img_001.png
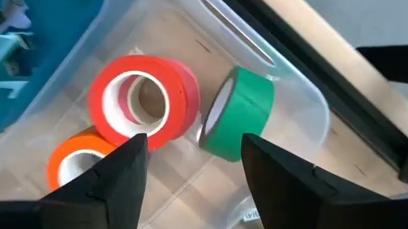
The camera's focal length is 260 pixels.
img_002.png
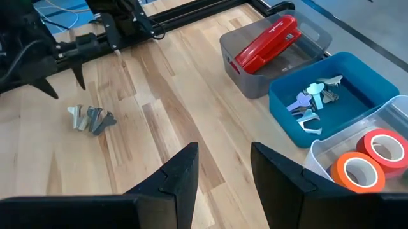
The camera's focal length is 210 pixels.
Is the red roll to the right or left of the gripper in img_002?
Right
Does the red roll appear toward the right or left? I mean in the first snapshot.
Left
